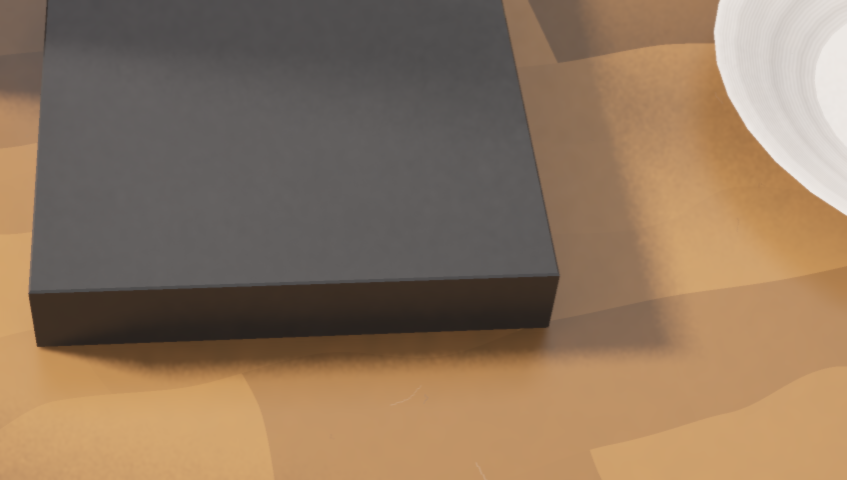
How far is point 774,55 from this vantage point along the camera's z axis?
29.17 inches

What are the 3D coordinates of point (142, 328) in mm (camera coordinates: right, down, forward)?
(-105, 33, 614)

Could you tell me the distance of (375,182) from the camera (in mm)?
640

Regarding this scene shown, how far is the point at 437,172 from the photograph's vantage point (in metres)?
0.647

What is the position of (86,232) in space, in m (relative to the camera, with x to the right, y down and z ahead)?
(-0.126, -0.003, 0.612)

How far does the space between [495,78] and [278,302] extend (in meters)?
0.144

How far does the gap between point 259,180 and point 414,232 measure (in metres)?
0.064

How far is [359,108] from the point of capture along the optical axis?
2.187 feet

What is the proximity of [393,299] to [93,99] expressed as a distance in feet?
0.491

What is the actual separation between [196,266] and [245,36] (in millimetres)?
127

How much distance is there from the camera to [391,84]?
677 mm

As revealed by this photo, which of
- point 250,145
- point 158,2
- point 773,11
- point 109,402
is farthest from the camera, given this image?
point 773,11

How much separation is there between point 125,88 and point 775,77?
285 mm

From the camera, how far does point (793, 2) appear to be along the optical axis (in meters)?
0.765

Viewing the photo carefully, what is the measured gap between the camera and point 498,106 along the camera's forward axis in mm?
674

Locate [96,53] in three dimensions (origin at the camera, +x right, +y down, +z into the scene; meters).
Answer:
(-0.135, -0.077, 0.676)

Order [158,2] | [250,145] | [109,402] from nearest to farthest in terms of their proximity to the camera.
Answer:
[109,402]
[250,145]
[158,2]

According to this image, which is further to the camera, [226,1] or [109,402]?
[226,1]

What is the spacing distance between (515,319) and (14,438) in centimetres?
19.2

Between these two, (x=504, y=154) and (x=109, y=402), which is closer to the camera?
(x=109, y=402)

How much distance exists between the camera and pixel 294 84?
2.208 ft

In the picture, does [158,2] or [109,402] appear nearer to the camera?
[109,402]

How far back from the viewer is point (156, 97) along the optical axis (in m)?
0.662
